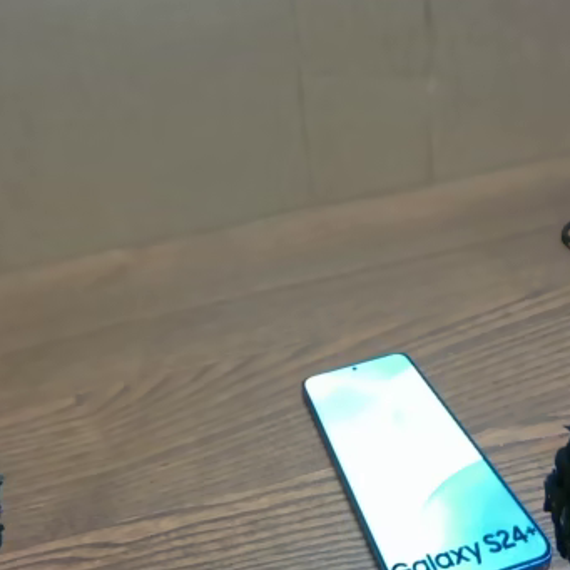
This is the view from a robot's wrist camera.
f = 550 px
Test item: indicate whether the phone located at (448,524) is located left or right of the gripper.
right
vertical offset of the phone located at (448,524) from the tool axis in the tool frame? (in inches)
5.6 down
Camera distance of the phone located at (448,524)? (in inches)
10.0
